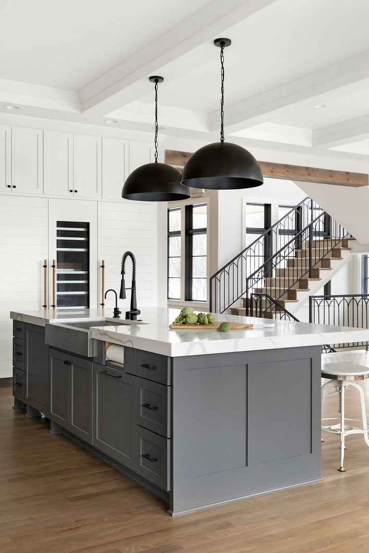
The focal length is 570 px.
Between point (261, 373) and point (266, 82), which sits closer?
point (261, 373)

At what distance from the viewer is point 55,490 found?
331 cm

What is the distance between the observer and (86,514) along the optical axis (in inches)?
117

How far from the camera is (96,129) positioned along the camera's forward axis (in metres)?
6.62

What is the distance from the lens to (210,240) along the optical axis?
11.1 m

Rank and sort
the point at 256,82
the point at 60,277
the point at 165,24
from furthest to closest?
the point at 60,277, the point at 256,82, the point at 165,24

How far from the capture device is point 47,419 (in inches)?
197

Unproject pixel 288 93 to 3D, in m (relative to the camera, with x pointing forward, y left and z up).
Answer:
(5.69, -1.04, 1.83)

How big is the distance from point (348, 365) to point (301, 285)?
20.3ft

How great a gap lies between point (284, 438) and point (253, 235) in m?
8.35

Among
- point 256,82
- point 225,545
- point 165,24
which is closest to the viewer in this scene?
point 225,545

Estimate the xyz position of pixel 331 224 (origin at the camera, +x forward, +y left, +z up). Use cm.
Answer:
(1206, -311, 110)

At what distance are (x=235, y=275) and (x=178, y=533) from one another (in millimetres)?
8424

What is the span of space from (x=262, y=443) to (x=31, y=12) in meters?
3.40

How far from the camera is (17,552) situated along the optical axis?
255 cm

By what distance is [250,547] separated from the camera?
2601 millimetres

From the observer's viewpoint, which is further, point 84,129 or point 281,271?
point 281,271

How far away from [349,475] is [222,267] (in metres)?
7.35

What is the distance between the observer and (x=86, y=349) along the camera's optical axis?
3727 mm

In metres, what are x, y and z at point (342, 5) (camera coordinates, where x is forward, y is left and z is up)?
(3.99, -1.11, 1.90)

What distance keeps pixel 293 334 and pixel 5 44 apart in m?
3.42

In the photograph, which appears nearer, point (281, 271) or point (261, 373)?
point (261, 373)

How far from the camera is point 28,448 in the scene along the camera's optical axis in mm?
4143
